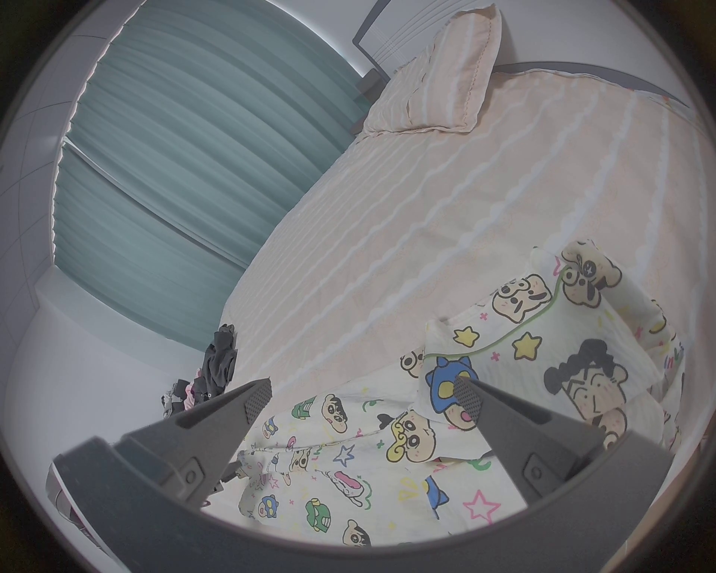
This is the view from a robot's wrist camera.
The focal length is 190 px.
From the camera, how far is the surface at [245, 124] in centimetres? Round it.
94
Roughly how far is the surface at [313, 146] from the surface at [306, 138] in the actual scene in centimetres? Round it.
7
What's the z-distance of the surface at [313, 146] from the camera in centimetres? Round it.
118
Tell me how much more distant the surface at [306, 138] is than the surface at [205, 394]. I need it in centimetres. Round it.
61
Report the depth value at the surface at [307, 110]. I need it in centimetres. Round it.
102
